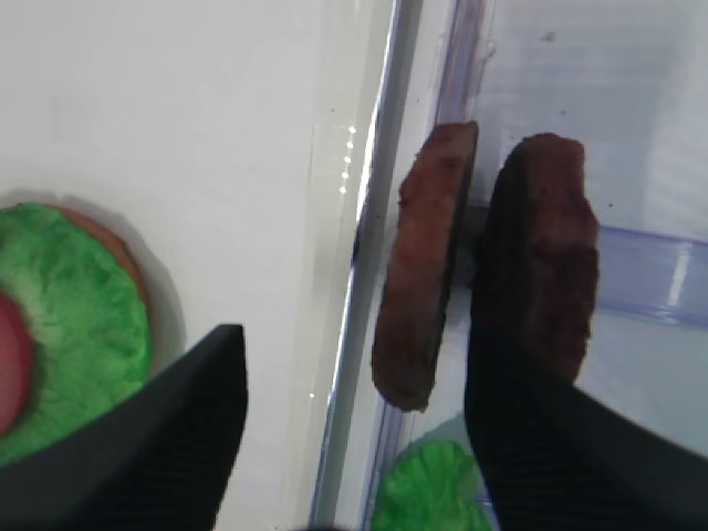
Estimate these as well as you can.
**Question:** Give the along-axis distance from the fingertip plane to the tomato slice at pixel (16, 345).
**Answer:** About 0.079 m.

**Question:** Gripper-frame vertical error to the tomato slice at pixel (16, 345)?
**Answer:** It's 0.045 m down.

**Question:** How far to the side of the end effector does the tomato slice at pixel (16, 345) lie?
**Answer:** About 0.132 m left, I think.

